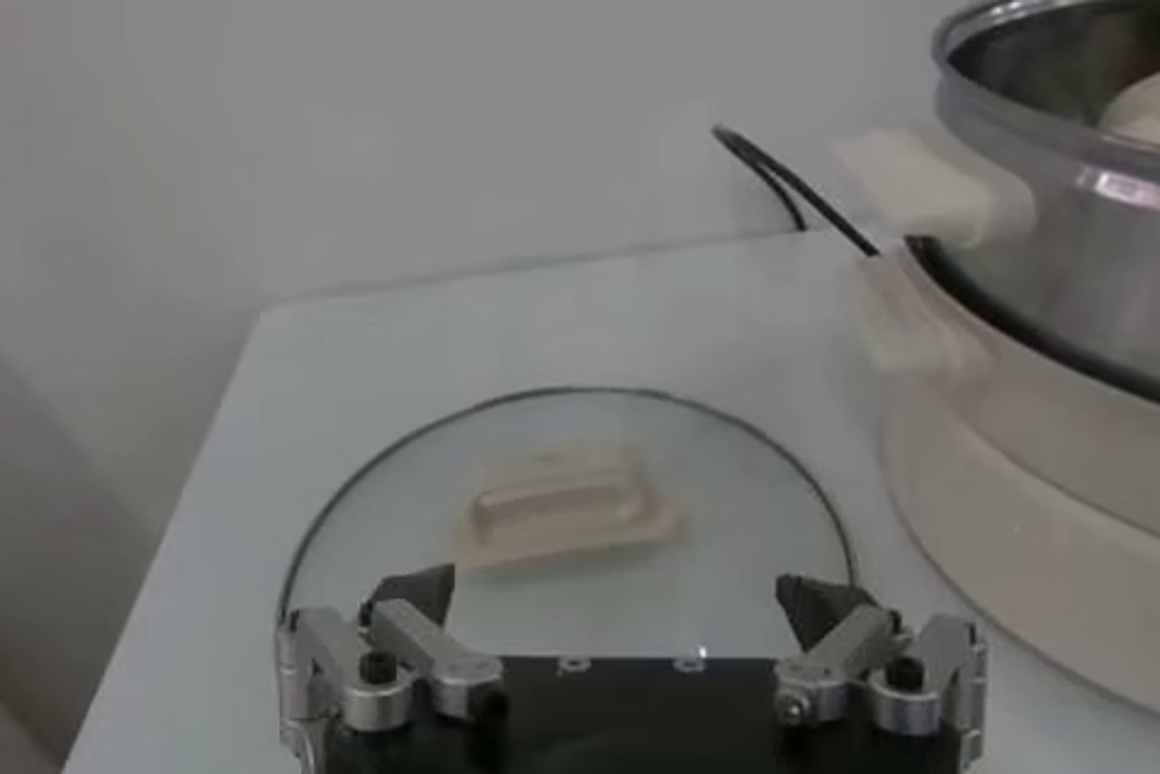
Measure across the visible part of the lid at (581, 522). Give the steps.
Real span ≈ 27.2 cm
Edges: (317, 522), (837, 522)
Span in the image = 837 − 317 = 520 px
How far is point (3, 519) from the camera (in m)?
0.718
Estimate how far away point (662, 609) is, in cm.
36.5
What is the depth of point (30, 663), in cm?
82.6
